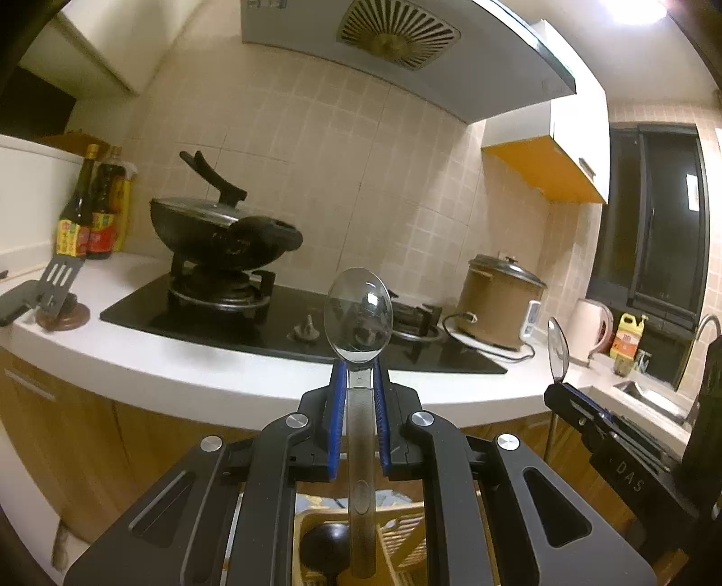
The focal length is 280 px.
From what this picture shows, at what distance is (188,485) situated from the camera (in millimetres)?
49

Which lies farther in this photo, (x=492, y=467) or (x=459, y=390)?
(x=459, y=390)

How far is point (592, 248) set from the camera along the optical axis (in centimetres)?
103.7

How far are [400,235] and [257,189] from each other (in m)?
0.485

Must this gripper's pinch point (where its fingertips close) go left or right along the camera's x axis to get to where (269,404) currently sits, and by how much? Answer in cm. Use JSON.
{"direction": "left", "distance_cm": 9.5}

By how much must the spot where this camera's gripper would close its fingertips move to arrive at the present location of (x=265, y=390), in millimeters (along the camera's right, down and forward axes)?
(-100, 61, 137)

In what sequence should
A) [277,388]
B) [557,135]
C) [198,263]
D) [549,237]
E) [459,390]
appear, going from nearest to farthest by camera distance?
[277,388] < [459,390] < [198,263] < [557,135] < [549,237]

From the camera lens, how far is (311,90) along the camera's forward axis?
2.238ft

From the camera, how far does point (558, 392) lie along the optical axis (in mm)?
144

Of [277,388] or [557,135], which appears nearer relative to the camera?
[277,388]

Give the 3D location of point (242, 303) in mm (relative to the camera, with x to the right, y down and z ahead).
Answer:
(-216, 8, 476)

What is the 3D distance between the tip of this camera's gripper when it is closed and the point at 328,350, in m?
0.280

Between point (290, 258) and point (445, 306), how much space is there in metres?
0.596

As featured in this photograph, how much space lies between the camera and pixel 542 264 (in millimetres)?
1143

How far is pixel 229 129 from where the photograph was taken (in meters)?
0.643

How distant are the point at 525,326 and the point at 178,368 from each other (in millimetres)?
817

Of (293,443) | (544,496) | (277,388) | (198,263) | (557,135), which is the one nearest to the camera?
(544,496)

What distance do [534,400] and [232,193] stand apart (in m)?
0.715

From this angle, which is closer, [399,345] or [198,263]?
[198,263]

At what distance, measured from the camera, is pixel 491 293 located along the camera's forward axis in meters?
0.728

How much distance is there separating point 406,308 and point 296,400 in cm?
43.8

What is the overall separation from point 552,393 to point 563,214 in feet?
4.349

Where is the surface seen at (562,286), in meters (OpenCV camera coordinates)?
(0.923, -0.059, 1.026)

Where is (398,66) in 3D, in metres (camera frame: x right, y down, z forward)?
(0.122, -0.755, 0.659)

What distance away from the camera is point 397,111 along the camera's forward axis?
0.784m

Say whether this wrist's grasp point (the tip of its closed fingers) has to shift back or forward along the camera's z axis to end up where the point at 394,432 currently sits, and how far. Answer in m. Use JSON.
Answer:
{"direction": "back", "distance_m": 0.054}

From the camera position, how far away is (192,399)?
233 millimetres
